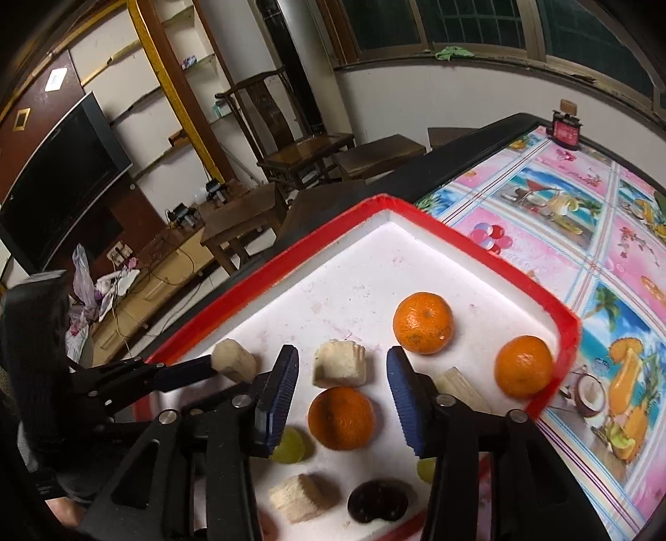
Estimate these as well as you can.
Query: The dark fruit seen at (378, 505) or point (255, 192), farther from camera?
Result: Point (255, 192) is farther.
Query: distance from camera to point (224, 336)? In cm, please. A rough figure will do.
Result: 21 cm from the camera.
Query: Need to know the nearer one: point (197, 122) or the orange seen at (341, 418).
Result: The orange seen at (341, 418) is closer to the camera.
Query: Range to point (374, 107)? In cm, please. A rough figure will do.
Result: It's roughly 144 cm from the lens.
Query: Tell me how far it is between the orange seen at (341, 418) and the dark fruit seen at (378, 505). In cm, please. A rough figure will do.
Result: I'd say 5 cm.
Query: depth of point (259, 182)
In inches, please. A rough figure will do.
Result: The camera is 71 in from point (259, 182).
